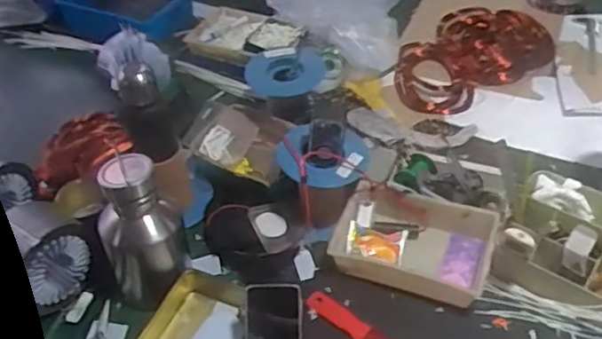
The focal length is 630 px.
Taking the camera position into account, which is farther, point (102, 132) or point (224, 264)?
point (102, 132)

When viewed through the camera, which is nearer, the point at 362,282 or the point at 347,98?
the point at 362,282

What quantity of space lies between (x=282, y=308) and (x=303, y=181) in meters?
0.46

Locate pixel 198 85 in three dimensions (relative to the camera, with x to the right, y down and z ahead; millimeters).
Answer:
(-230, -188, 1413)

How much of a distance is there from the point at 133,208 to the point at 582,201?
687mm

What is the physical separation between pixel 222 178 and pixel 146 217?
0.29m

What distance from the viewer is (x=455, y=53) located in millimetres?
1425

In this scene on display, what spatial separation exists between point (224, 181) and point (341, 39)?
17.51 inches

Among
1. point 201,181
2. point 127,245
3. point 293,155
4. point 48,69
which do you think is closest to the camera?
point 127,245

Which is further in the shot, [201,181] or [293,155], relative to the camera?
[201,181]

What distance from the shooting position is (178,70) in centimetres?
142.8

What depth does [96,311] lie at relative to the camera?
39.56 inches

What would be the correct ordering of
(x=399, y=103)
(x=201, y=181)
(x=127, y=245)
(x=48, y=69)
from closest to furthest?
(x=127, y=245) < (x=201, y=181) < (x=399, y=103) < (x=48, y=69)

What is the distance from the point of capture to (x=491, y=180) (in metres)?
1.14

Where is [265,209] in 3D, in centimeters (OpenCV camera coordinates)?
(-6.1, 7.1, 110.3)

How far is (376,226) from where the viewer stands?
111.7 centimetres

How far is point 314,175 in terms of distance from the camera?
1.02 metres

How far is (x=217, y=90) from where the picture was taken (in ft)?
4.63

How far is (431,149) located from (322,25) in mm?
388

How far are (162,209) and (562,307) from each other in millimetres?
627

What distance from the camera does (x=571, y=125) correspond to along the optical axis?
1276mm

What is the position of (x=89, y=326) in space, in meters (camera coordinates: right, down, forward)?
(-0.333, 0.247, 0.992)

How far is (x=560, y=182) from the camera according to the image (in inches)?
40.59
